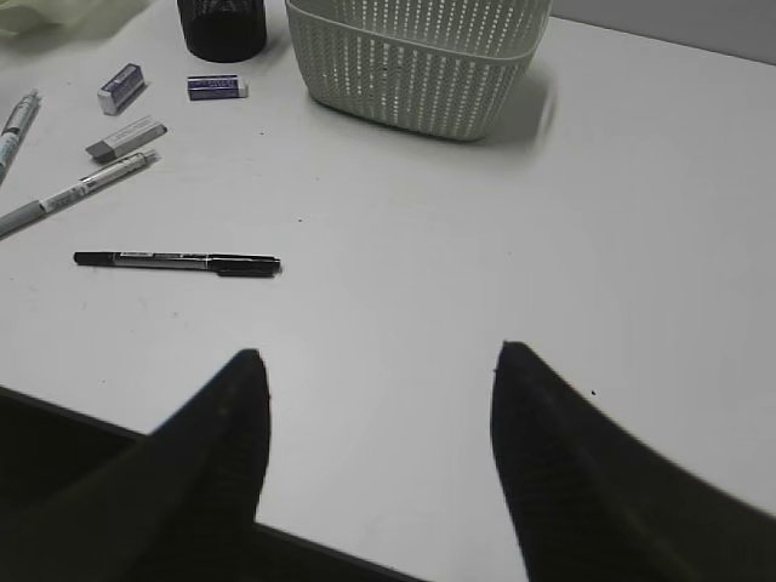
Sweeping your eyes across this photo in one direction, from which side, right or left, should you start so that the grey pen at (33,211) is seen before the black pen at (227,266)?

left

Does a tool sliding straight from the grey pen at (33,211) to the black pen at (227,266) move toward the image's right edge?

yes

